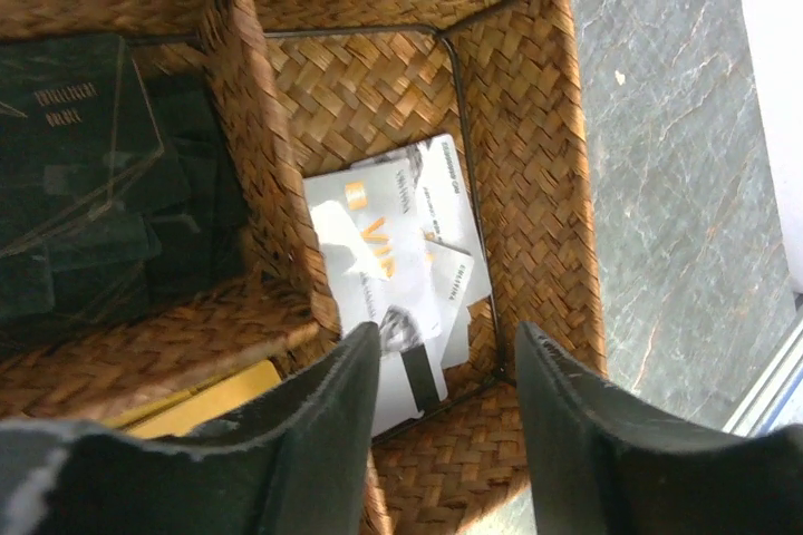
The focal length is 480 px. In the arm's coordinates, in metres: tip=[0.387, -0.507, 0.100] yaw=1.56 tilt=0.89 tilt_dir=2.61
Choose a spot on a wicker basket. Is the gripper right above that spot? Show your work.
Wicker basket: pixel (337, 88)
Going straight down, the gripper lands at: (361, 293)
Gap right in the picture ~ -0.007 m
Gap up in the picture ~ 0.084 m
Picture right, in the arm's axes = (cos(yaw), sin(yaw)) = (cos(1.56), sin(1.56)) = (0.011, 1.000)
Picture up, in the arm's axes = (-sin(yaw), cos(yaw)) = (-1.000, 0.011)
Move = gap right * picture right + gap up * picture up = -0.007 * (0.011, 1.000) + 0.084 * (-1.000, 0.011) = (-0.084, -0.006) m
Goal = tip + move = (0.387, -0.507) + (-0.084, -0.006) = (0.303, -0.513) m
Distance to move = sqrt((-0.084)**2 + (-0.006)**2) = 0.084 m
Lined up (within 0.02 m)? 0.084 >= 0.02, so no
